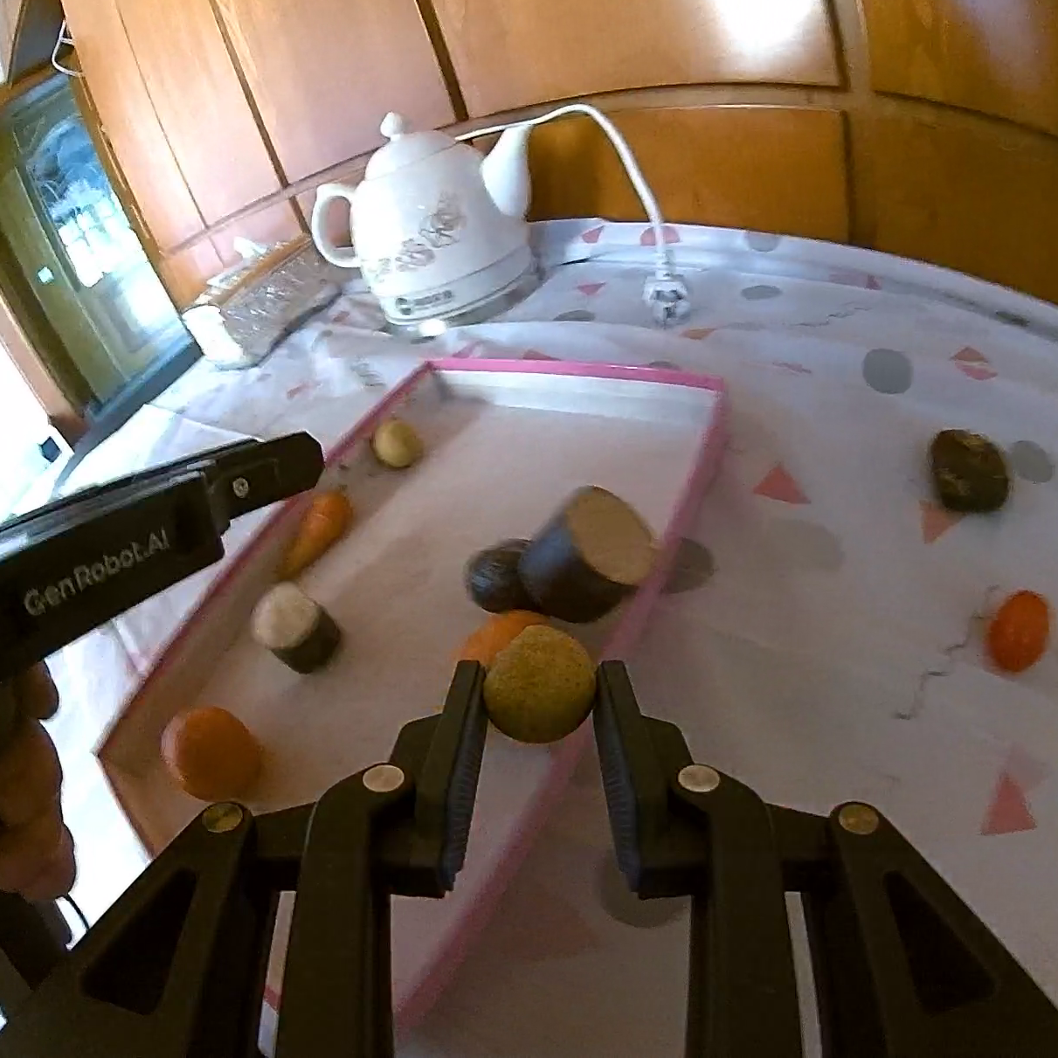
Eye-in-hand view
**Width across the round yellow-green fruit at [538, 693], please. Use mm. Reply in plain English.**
To fit around the round yellow-green fruit at [538, 693], the fingers should spread 25mm.

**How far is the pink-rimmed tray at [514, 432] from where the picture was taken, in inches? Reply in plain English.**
The range from the camera to the pink-rimmed tray at [514, 432] is 11.4in.

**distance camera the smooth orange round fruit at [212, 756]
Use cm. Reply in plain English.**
In this image, the depth of the smooth orange round fruit at [212, 756] is roughly 15.9cm.

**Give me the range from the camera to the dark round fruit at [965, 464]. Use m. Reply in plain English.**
From the viewpoint of this photo, the dark round fruit at [965, 464] is 0.184m away.

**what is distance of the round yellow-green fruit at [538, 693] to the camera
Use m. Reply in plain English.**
Seen from the camera, the round yellow-green fruit at [538, 693] lies at a depth of 0.105m.

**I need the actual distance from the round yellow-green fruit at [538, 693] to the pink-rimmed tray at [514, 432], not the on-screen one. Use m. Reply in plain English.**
The actual distance between the round yellow-green fruit at [538, 693] and the pink-rimmed tray at [514, 432] is close to 0.204m.

